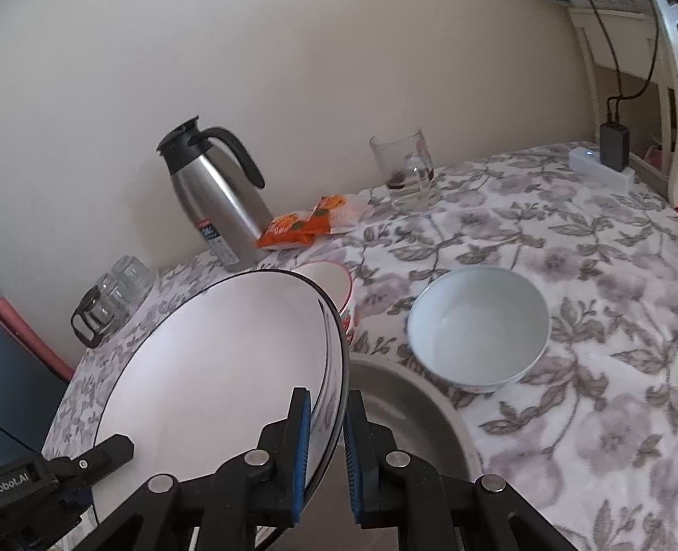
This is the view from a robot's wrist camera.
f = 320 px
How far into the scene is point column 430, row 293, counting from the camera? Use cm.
The camera is 26.2 cm from point column 430, row 293.

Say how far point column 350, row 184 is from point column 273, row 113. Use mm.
Looks like 205 mm.

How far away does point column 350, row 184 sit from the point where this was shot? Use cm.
It's 60.4 cm away.

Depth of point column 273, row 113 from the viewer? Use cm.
It's roughly 52.2 cm from the lens.

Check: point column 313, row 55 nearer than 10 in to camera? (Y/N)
N

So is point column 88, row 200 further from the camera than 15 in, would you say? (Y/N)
Y

